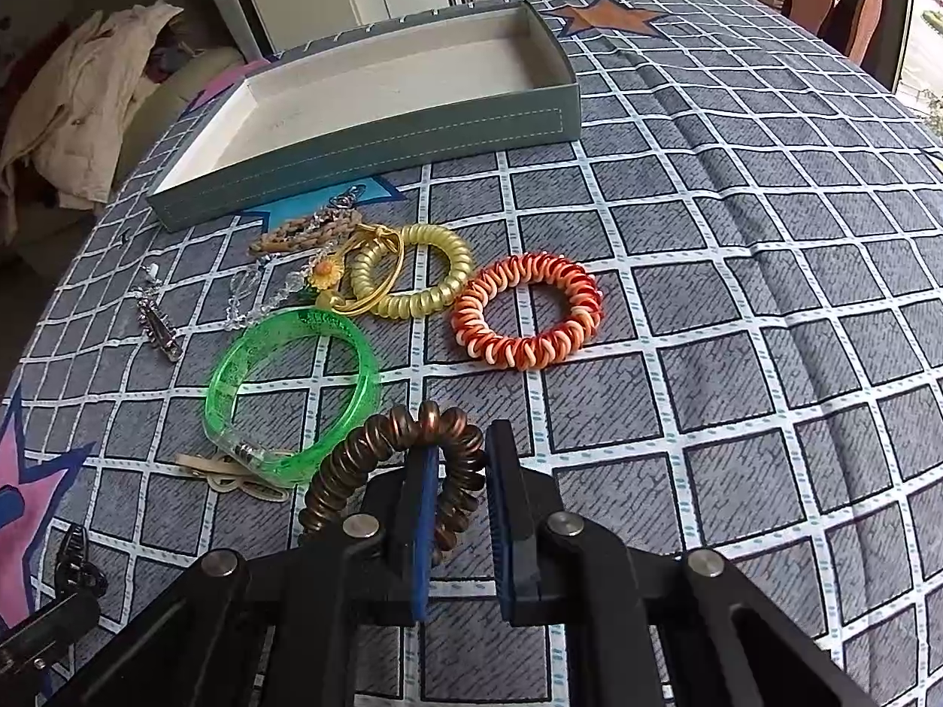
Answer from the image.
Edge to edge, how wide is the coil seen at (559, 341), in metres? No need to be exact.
I'd estimate 0.06 metres.

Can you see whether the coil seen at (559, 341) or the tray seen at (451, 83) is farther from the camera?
The tray is deeper.

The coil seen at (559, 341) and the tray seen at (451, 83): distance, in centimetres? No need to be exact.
The distance is about 26 centimetres.

